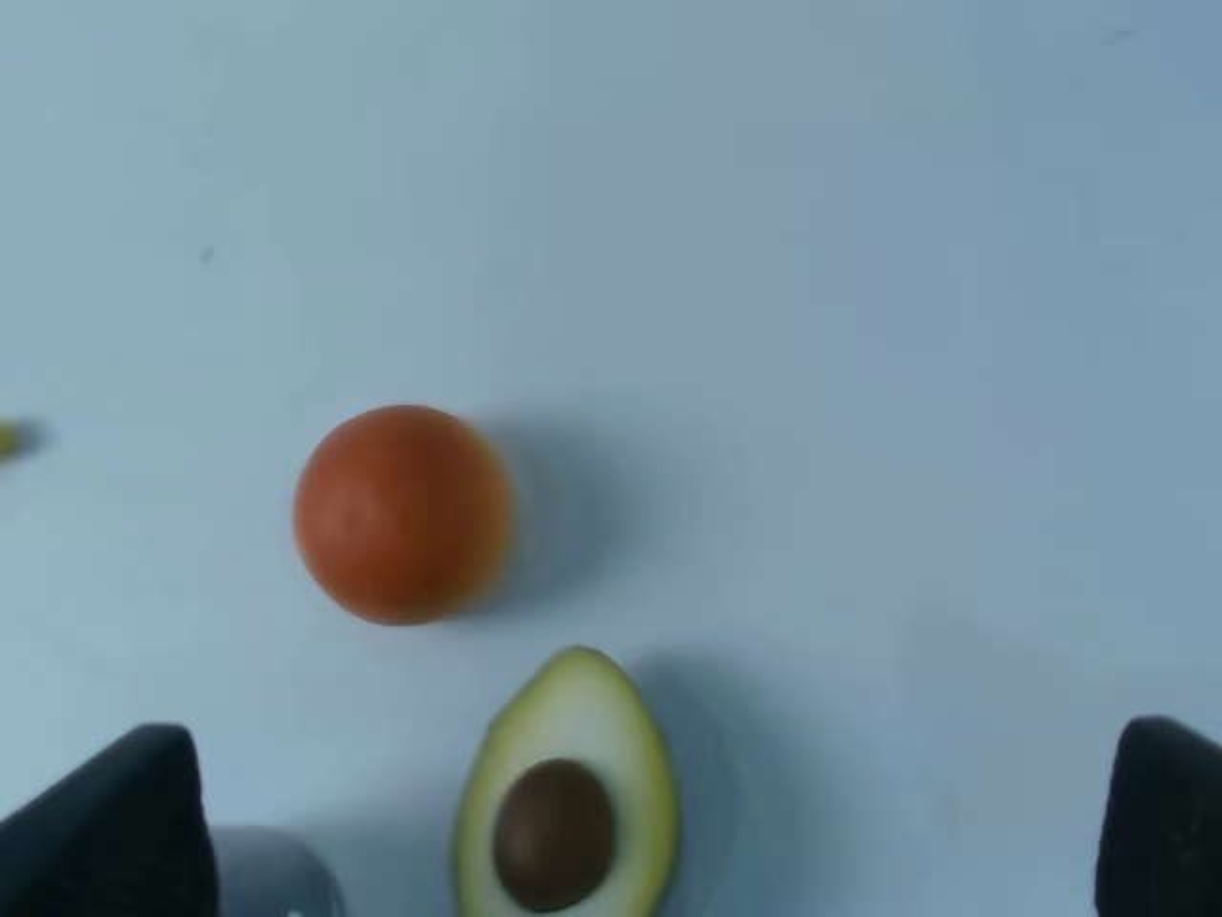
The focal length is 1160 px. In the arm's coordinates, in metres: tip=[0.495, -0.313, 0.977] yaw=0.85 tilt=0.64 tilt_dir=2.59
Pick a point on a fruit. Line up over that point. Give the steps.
Fruit: at (566, 830)
Where the gripper would land: (696, 740)
Offset right in the image ≈ -0.034 m
Offset up in the image ≈ -0.023 m
Image right, in the arm's axes = (cos(yaw), sin(yaw)) = (cos(0.85), sin(0.85)) = (0.660, 0.751)
Image up, in the arm's axes = (-sin(yaw), cos(yaw)) = (-0.751, 0.660)
Move = offset right × image right + offset up × image up = -0.034 × (0.660, 0.751) + (-0.023) × (-0.751, 0.660) = (-0.005, -0.041) m
Goal = tip + move = (0.495, -0.313) + (-0.005, -0.041) = (0.490, -0.354) m
Distance to move = √((-0.005)² + (-0.041)²) = 0.041 m
Lined up to begin with (within 0.02 m)? 0.041 ≥ 0.02, so no
